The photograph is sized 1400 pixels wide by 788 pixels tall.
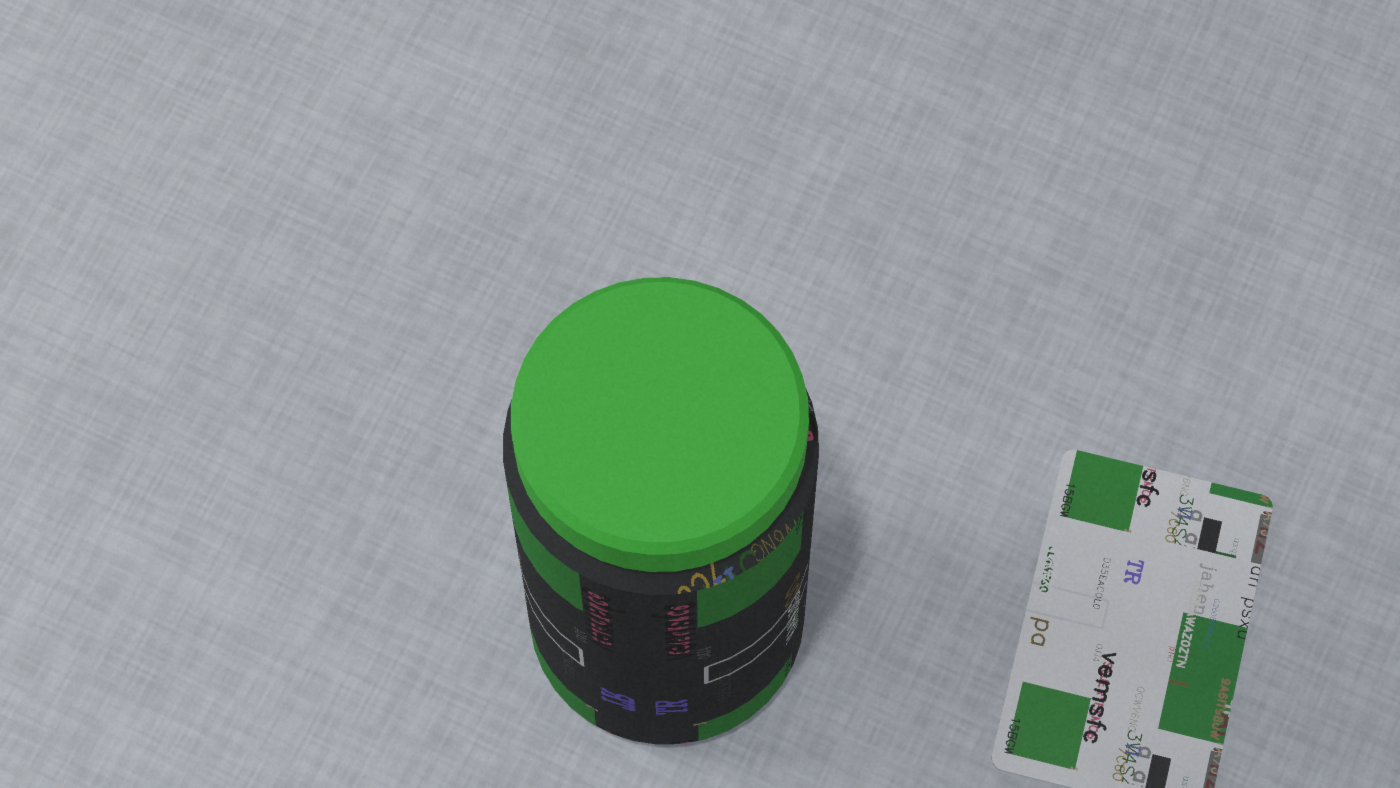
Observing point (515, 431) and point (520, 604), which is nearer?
point (515, 431)

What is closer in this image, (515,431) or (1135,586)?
(515,431)

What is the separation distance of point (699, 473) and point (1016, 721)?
0.161 m

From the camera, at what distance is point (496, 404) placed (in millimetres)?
843

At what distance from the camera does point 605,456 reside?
68.7 cm

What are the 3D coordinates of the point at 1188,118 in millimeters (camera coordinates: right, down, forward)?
(128, -72, 873)

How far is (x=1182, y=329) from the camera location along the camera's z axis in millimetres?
851

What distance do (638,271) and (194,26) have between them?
0.454 ft

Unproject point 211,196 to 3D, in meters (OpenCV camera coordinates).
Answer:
(-0.127, -0.051, 0.865)

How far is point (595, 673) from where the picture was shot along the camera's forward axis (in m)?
0.763

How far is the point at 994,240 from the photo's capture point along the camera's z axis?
0.860 m

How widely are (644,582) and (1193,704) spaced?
0.592 ft

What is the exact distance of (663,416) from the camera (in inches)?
27.17

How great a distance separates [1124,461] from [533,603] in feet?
0.548

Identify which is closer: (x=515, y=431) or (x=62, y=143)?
(x=515, y=431)

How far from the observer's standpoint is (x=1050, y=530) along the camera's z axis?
83.0 cm

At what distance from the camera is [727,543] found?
0.685 m
